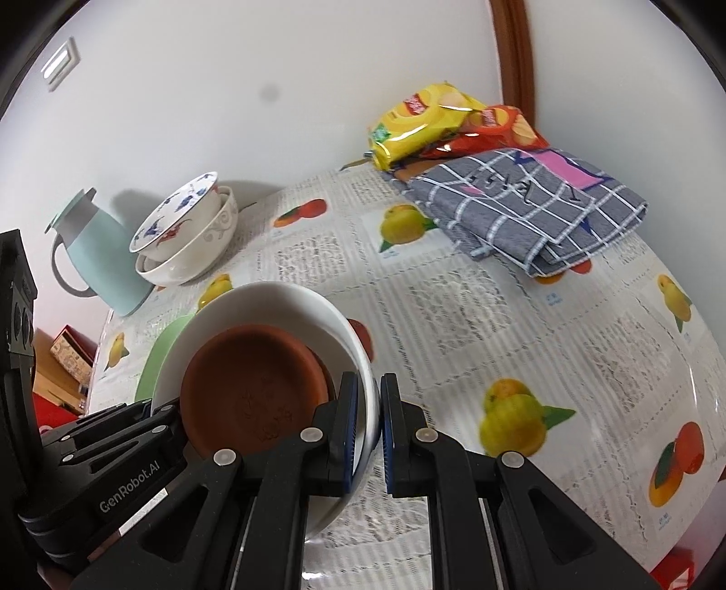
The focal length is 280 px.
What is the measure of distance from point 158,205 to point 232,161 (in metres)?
0.170

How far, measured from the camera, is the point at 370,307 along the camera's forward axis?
0.257m

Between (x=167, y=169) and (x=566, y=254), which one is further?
(x=167, y=169)

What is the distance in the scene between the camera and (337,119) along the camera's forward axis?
40.4cm

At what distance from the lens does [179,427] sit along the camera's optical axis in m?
0.097

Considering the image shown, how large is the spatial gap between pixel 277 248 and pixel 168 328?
0.171m

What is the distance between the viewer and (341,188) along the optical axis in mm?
403

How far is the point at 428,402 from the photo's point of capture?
0.637 ft

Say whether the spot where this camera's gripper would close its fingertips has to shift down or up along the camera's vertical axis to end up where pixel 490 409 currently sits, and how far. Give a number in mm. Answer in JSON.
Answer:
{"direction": "down", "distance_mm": 36}

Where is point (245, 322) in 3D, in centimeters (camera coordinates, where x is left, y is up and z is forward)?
(6.6, -0.7, 13.9)

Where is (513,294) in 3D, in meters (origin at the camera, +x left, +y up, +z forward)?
(-0.129, 0.013, 0.227)

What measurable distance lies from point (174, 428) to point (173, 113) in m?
0.487

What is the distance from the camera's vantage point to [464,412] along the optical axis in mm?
184

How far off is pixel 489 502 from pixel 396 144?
40.2 centimetres

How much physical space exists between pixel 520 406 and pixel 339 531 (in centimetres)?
15.8

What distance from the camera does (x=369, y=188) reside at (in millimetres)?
385

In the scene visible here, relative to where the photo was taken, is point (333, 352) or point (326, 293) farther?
point (326, 293)

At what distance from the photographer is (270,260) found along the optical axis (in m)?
0.329

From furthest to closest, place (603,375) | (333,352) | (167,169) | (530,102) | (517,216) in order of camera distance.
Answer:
(530,102) → (167,169) → (517,216) → (603,375) → (333,352)

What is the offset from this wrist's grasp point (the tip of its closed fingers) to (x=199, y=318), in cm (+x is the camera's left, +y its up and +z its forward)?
(9.2, 3.2, 0.2)

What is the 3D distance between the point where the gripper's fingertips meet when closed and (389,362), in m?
0.093

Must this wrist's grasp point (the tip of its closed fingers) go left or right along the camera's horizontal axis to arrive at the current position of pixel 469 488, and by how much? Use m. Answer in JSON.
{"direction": "right", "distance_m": 0.024}

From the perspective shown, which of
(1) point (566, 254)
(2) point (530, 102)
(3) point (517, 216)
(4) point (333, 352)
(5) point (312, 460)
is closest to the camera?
(5) point (312, 460)

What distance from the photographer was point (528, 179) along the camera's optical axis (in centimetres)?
27.0

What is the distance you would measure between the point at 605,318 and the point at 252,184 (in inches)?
21.73

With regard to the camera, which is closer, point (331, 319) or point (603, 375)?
point (331, 319)

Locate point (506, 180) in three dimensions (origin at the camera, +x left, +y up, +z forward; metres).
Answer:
(-0.158, 0.148, 0.270)
